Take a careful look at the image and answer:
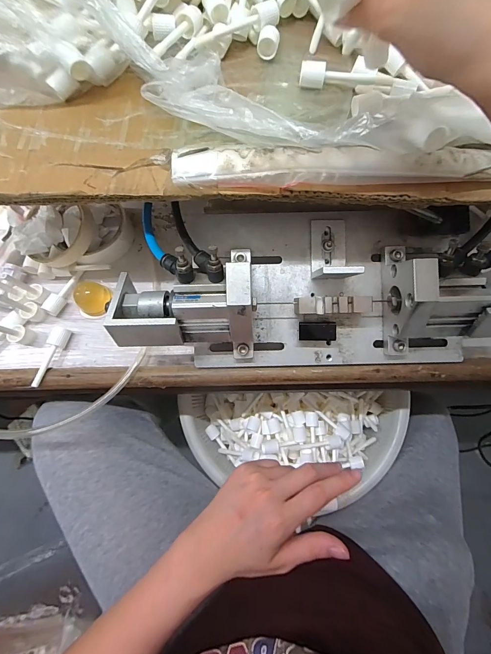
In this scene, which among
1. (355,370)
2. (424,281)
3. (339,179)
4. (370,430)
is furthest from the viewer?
(370,430)

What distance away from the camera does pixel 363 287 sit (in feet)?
1.039

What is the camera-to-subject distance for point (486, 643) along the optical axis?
86.9cm

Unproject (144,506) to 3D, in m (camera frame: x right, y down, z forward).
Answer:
(-0.114, 0.201, 0.384)

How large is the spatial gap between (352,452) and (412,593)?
0.176 m

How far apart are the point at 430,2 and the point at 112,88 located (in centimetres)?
25.7

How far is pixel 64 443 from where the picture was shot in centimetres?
38.3

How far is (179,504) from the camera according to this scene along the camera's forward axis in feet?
1.329

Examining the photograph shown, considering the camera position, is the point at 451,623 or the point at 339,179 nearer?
the point at 339,179

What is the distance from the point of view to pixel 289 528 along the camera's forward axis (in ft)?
0.869

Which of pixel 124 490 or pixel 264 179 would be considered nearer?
pixel 264 179

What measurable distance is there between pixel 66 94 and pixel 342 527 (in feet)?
1.843

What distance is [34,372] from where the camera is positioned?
34.2cm

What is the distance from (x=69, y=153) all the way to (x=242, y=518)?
0.339m

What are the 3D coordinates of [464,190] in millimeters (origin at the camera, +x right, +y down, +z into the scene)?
(170, -107, 223)

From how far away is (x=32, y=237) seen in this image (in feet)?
1.121

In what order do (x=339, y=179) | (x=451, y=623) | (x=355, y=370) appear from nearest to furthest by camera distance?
(x=339, y=179), (x=355, y=370), (x=451, y=623)

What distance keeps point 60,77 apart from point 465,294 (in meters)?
0.391

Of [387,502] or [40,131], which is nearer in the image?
[40,131]

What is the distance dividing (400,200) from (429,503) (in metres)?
0.399

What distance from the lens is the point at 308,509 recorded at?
266 mm

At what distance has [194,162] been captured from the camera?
228 millimetres

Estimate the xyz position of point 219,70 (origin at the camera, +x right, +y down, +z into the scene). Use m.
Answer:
(-0.022, -0.231, 0.255)
